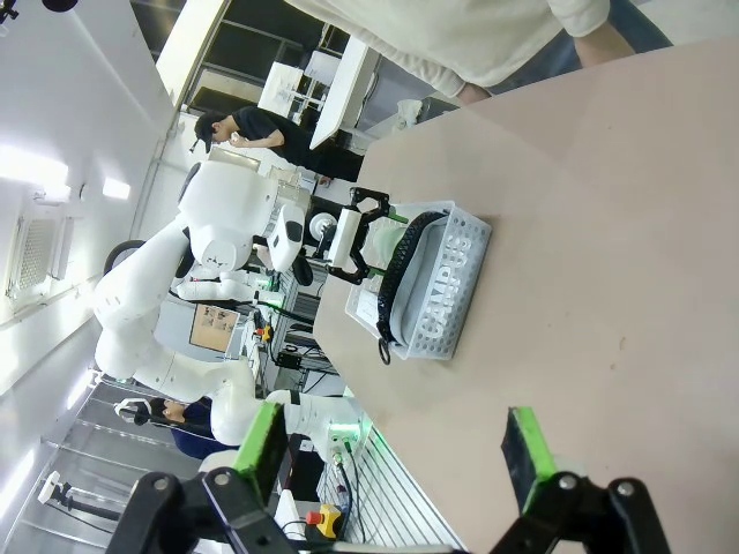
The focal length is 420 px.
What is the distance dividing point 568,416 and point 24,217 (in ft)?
10.700

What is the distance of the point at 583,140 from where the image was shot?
412mm

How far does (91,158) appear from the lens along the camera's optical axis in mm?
3112

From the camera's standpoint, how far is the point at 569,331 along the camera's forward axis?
383mm

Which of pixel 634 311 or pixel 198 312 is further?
pixel 198 312

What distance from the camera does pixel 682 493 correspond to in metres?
0.221

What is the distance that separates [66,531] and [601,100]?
4.606 m

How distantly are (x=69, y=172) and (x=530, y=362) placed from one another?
369.9 centimetres

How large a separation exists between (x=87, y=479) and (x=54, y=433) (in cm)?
65.0

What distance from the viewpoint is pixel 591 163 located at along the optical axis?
0.395 m

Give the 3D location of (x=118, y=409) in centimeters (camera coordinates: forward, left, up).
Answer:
(217.5, 155.1, -76.4)

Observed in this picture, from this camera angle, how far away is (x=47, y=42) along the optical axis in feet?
5.450

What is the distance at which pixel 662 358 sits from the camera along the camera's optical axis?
0.909 ft

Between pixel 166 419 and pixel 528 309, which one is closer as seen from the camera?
pixel 528 309

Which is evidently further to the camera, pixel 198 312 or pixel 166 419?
pixel 198 312

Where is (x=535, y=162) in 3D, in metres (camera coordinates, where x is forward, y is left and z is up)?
(0.489, -0.210, 0.157)

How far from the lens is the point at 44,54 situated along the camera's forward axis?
1697 millimetres
